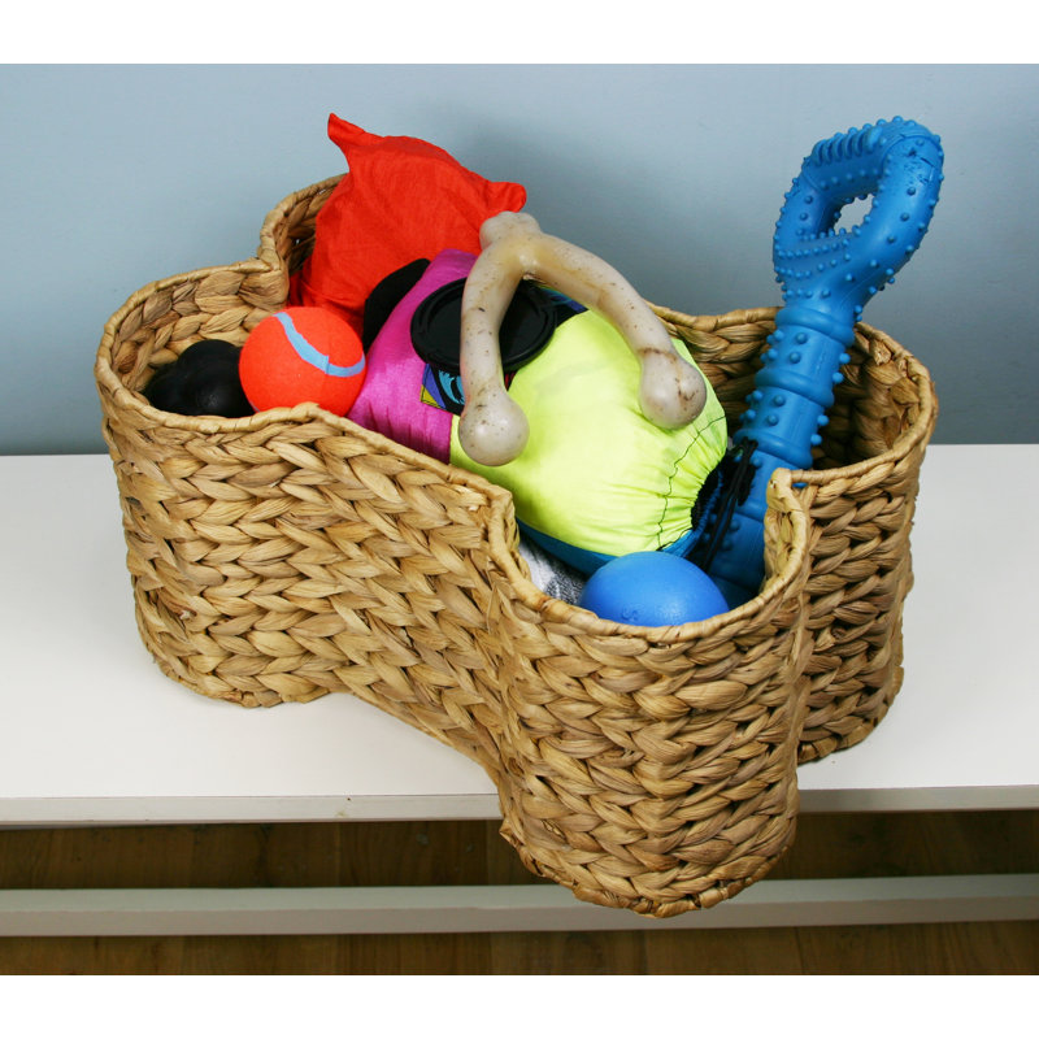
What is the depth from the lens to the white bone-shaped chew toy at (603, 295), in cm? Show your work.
Opposite edges: (506, 212), (506, 464)
Physical size across the line of sight ~ 12.5 cm
Apparent size = 464 - 212 = 252 px
Focal length ~ 2540 px
Depth = focal length * physical size / apparent size = 2540 * 12.5 / 252 = 126.0 cm
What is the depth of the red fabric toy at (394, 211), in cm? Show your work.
Opposite edges: (329, 138), (527, 196)
Physical size across the line of sight ~ 11.3 cm
Apparent size = sqrt((527 - 329)**2 + (196 - 138)**2) = 206 px
Depth = focal length * physical size / apparent size = 2540 * 11.3 / 206 = 139.3 cm
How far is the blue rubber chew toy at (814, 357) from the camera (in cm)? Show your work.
Opposite edges: (900, 117), (694, 558)
Physical size across the line of sight ~ 25.2 cm
Apparent size = sqrt((900 - 694)**2 + (558 - 117)**2) = 487 px
Depth = focal length * physical size / apparent size = 2540 * 25.2 / 487 = 131.4 cm
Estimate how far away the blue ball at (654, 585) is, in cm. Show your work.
Opposite edges: (580, 598), (725, 599)
Physical size across the line of sight ~ 7.0 cm
Apparent size = sqrt((725 - 580)**2 + (599 - 598)**2) = 145 px
Depth = focal length * physical size / apparent size = 2540 * 7.0 / 145 = 122.6 cm
